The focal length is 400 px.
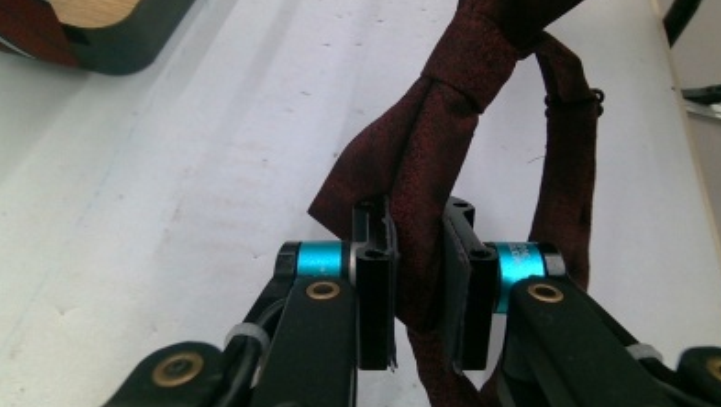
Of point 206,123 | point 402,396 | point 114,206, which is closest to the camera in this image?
point 402,396

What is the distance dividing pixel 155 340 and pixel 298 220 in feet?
0.24

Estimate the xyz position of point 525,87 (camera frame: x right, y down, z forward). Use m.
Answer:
(0.100, -0.071, 0.239)

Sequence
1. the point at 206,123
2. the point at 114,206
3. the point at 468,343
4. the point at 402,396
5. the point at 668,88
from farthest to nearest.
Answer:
the point at 668,88
the point at 206,123
the point at 114,206
the point at 402,396
the point at 468,343

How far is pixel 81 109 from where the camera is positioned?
20.7 centimetres

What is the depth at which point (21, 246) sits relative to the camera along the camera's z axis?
170 millimetres

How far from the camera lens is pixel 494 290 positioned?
7.5cm

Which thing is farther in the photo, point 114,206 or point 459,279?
point 114,206

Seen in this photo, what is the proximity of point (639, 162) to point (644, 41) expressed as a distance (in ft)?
0.37

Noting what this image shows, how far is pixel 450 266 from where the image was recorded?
86mm

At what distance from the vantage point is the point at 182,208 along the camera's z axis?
0.18m

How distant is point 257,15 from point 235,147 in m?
0.10

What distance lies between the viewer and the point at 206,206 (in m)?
0.18

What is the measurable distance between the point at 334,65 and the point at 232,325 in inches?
6.09

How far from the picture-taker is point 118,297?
0.16 m

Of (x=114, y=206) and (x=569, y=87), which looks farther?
(x=114, y=206)

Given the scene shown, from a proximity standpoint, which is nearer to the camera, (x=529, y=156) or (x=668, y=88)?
(x=529, y=156)

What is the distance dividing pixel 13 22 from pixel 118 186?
0.09m

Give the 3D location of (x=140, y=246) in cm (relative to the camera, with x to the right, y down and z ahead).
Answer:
(-9.5, 1.9, 17.3)

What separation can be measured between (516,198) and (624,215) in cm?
5.8

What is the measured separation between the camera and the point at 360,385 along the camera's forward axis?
152 mm

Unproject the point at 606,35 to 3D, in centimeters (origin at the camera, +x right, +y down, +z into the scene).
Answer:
(17.1, -11.7, 27.2)

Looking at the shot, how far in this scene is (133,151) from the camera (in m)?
0.20
